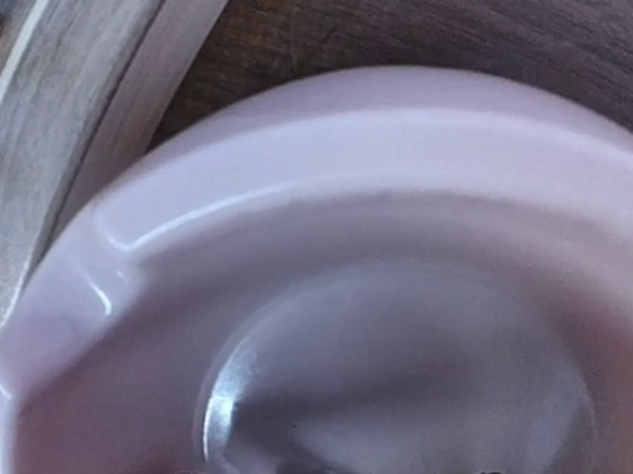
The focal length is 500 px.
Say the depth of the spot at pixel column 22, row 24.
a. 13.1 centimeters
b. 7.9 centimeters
b. 7.9 centimeters
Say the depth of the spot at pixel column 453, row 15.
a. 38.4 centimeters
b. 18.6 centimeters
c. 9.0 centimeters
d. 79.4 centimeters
c. 9.0 centimeters
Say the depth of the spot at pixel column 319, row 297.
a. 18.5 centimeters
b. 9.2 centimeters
b. 9.2 centimeters
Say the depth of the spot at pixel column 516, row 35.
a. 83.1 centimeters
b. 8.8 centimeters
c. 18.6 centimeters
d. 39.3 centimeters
b. 8.8 centimeters
